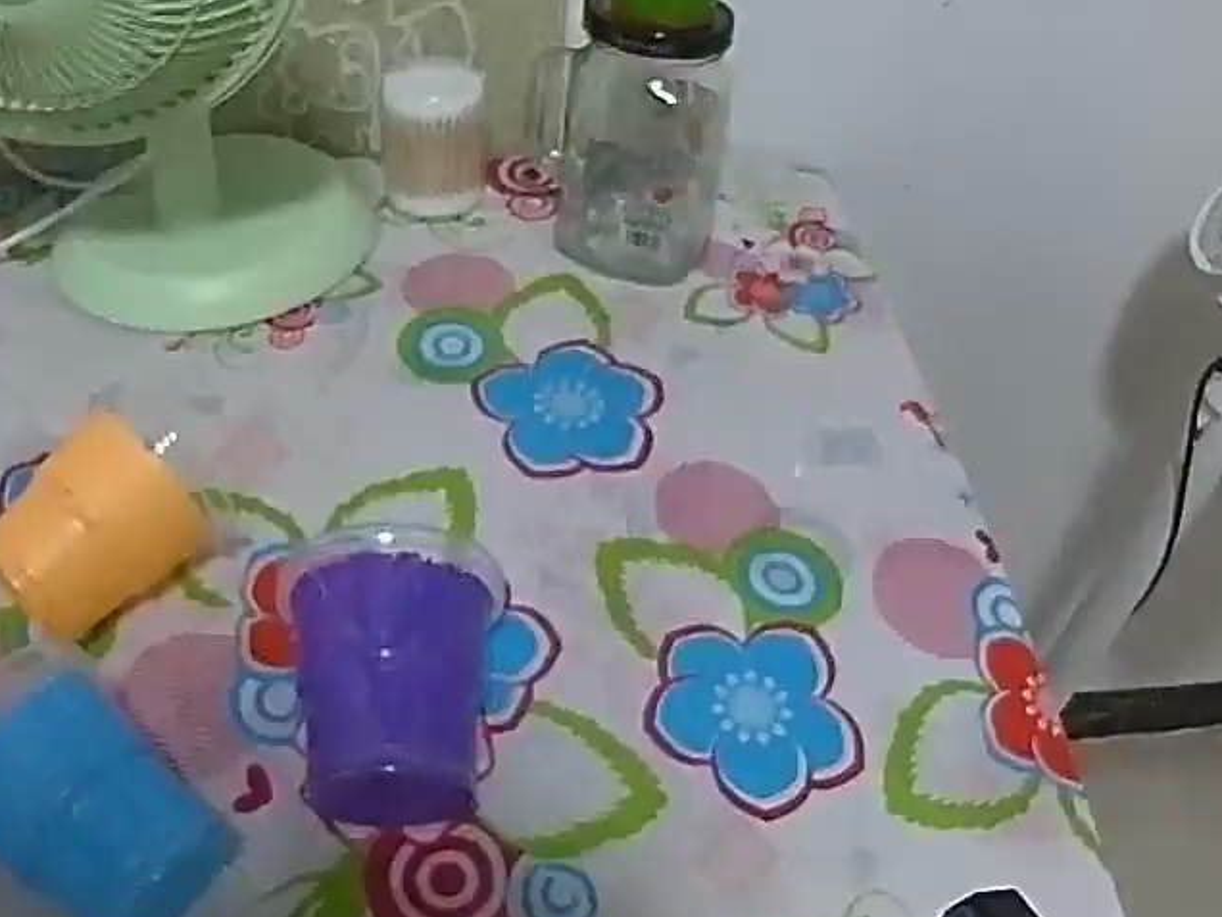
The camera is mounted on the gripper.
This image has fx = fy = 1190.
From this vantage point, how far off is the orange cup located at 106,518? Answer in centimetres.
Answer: 41.3 cm
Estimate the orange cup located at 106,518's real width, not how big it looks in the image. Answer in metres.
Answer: 0.073 m
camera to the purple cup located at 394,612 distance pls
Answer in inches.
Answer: 14.5 in
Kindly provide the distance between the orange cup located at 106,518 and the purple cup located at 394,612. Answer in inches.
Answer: 4.6 in
